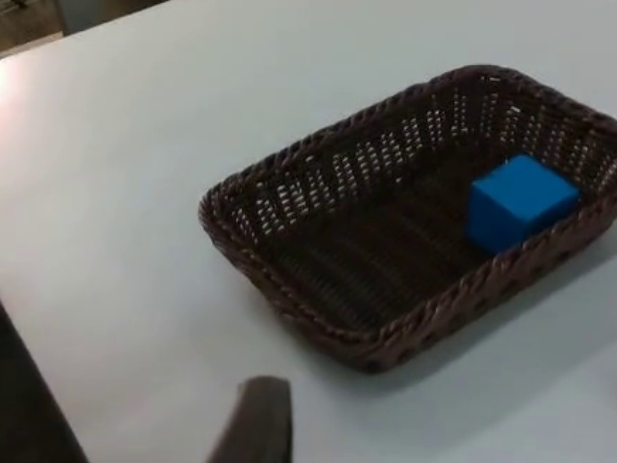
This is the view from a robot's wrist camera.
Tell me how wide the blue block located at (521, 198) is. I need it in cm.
Around 7.2 cm, I'd say.
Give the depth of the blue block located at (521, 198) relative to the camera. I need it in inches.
It's roughly 22.7 in from the lens.
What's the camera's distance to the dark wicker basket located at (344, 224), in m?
The camera is 0.655 m from the dark wicker basket located at (344, 224).
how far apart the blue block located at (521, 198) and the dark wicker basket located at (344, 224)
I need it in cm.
~13.7 cm
